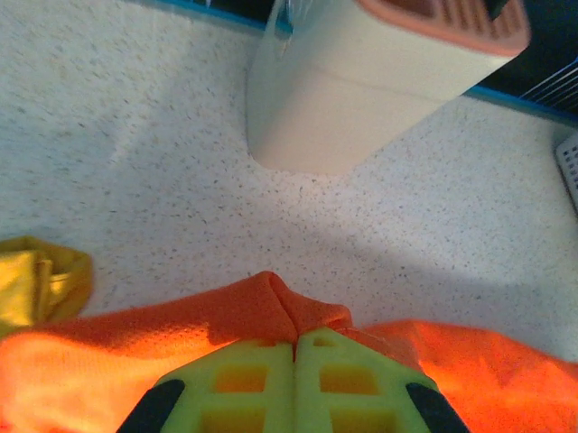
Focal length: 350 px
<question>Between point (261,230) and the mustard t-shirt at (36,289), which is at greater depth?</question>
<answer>Point (261,230)</answer>
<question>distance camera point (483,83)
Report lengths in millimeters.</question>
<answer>529 mm</answer>
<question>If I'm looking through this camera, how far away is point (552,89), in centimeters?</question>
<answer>54.6 cm</answer>
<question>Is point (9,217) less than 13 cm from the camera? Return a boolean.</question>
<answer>False</answer>
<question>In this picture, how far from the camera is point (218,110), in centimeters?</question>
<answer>35.1 cm</answer>
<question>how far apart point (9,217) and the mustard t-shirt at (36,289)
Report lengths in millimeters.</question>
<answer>68 mm</answer>
